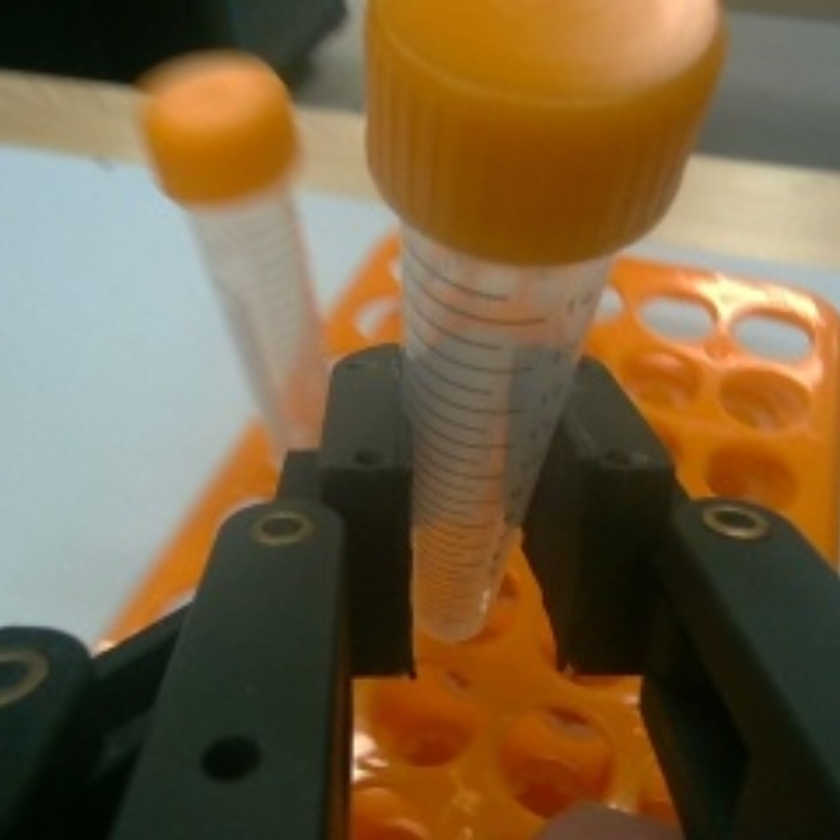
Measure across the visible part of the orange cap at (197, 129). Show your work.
Real size: about 2.0 cm
Opposite edges: (144, 138), (289, 114)
Size in the image = sqrt((289 - 144)^2 + (138 - 114)^2) = 147 px
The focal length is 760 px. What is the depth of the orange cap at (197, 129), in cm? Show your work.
Depth = focal length * real size / size in the image = 760 * 2.0 / 147 = 10.3 cm
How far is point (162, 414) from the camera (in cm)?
24.2
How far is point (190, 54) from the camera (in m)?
1.417
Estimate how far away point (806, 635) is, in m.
0.060
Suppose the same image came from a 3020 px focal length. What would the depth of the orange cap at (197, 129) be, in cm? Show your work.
Depth = focal length * real size / size in the image = 3020 * 2.0 / 147 = 41.1 cm
